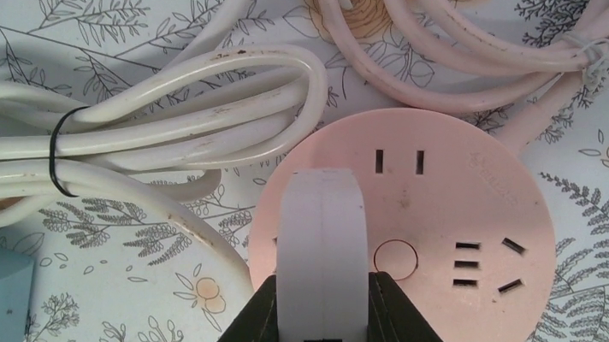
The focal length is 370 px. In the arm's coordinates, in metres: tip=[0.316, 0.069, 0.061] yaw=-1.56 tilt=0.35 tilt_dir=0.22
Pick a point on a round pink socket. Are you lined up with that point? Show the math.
Round pink socket: at (461, 240)
Going straight down, the gripper lands at: (330, 295)
Gap right in the image ≈ 0.039 m
Gap up in the image ≈ 0.007 m
Image right, in the arm's axes = (cos(yaw), sin(yaw)) = (cos(-1.56), sin(-1.56)) = (0.011, -1.000)
Image up, in the arm's axes = (-sin(yaw), cos(yaw)) = (1.000, 0.011)
Move = gap right × image right + gap up × image up = 0.039 × (0.011, -1.000) + 0.007 × (1.000, 0.011) = (0.007, -0.039) m
Goal = tip + move = (0.316, 0.069) + (0.007, -0.039) = (0.323, 0.030) m
Distance to move = √(0.007² + (-0.039)²) = 0.040 m
Lined up (within 0.02 m)? 0.040 ≥ 0.02, so no
